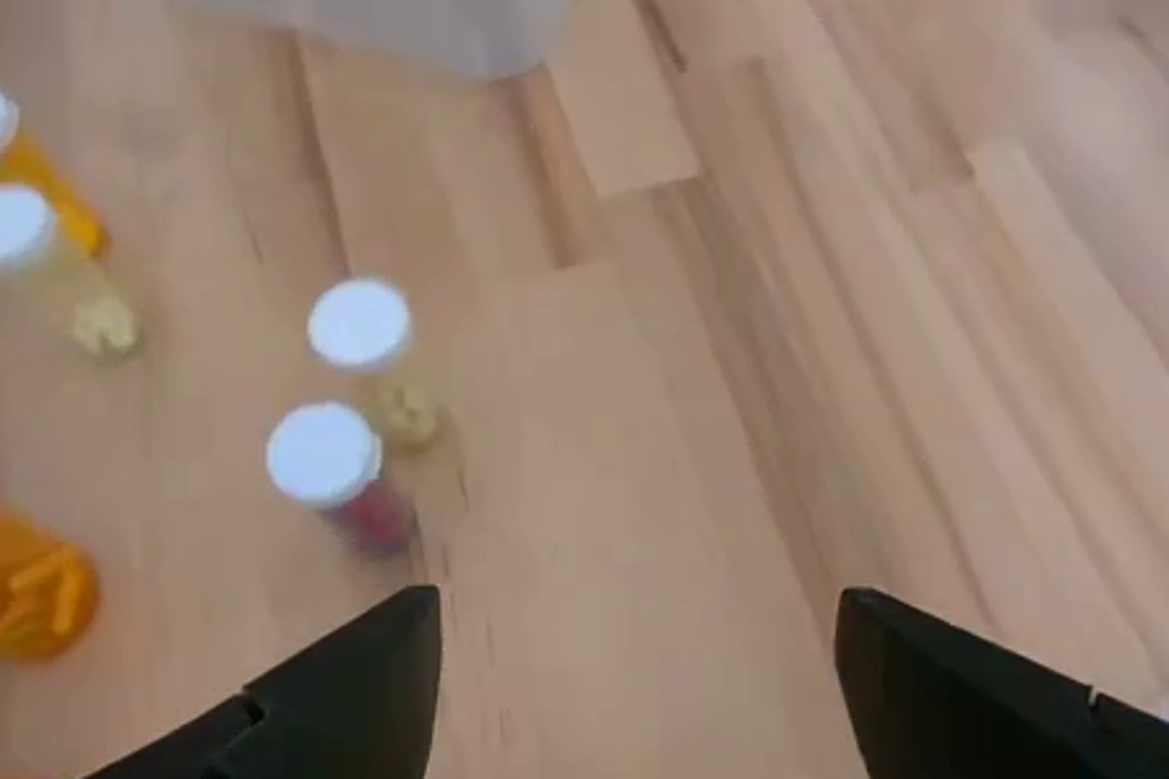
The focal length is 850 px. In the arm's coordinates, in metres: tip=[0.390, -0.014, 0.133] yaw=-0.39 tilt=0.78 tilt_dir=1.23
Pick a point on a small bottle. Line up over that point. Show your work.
Small bottle: at (6, 230)
Spot straight below the gripper: (629, 746)
Offset right in the picture ≈ -0.175 m
Offset up in the picture ≈ 0.134 m
Picture right, in the arm's axes = (cos(yaw), sin(yaw)) = (cos(-0.39), sin(-0.39)) = (0.925, -0.380)
Picture up, in the arm's axes = (-sin(yaw), cos(yaw)) = (0.380, 0.925)
Move = offset right × picture right + offset up × picture up = -0.175 × (0.925, -0.380) + 0.134 × (0.380, 0.925) = (-0.111, 0.190) m
Target = tip + move = (0.390, -0.014) + (-0.111, 0.190) = (0.279, 0.176) m
Length of the move = √((-0.111)² + 0.190²) = 0.220 m
Already lined up (within 0.02 m)? 0.220 ≥ 0.02, so no
